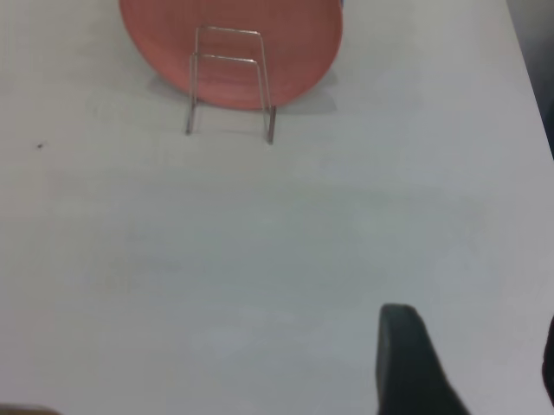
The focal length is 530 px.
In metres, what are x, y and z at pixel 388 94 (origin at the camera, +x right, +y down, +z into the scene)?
(0.125, -0.127, 0.572)

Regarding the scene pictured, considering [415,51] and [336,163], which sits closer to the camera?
[336,163]

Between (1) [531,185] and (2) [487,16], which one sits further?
(2) [487,16]

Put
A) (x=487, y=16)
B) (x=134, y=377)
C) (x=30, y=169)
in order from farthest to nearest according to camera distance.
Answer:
(x=487, y=16) → (x=30, y=169) → (x=134, y=377)

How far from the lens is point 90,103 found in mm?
552

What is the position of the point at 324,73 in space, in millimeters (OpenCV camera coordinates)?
(49, -131, 497)

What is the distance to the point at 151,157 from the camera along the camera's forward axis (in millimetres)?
519

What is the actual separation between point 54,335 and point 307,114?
320 mm

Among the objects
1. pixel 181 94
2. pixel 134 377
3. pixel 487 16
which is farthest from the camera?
pixel 487 16

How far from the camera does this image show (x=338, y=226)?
0.486 m

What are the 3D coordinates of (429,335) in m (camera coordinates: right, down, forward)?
(0.130, 0.102, 0.437)

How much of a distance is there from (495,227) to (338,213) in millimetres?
145

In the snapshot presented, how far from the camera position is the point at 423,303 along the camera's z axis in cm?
45.1

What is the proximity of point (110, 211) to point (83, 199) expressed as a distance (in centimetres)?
2.9

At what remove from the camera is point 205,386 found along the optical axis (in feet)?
1.343

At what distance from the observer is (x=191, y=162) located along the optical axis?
0.518 meters

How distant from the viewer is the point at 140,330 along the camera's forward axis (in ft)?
1.411

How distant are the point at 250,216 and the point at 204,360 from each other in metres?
0.138

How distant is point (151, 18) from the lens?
50.4 cm

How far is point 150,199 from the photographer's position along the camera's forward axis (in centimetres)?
49.5

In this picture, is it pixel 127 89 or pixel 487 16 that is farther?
pixel 487 16

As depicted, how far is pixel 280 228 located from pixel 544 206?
25.2cm

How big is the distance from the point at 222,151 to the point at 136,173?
86 mm
